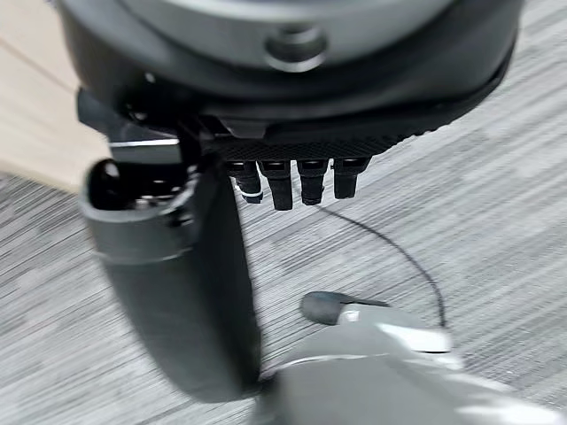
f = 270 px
the surface at [546, 320] z distance from camera - 51.0 cm
the surface at [93, 362] z distance from camera - 66.5 cm
the surface at [548, 80] z distance from camera - 57.4 cm
the surface at [532, 397] z distance from camera - 49.0 cm
the surface at [182, 320] z distance from camera - 7.4 cm
